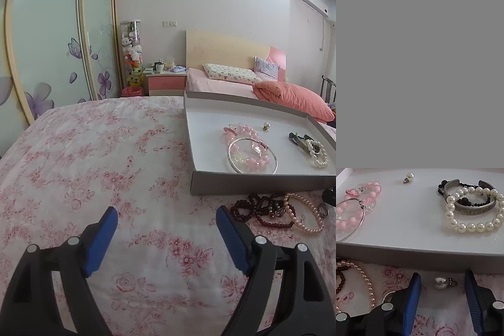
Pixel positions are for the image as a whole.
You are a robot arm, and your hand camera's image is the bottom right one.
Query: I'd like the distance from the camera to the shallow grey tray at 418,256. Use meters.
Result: Around 0.113 meters
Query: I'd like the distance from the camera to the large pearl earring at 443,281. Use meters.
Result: Around 0.121 meters
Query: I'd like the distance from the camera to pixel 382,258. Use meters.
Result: Around 0.131 meters
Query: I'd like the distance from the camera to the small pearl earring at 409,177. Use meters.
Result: Around 0.214 meters
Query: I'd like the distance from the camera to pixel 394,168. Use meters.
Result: Around 0.251 meters
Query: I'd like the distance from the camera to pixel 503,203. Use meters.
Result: Around 0.149 meters
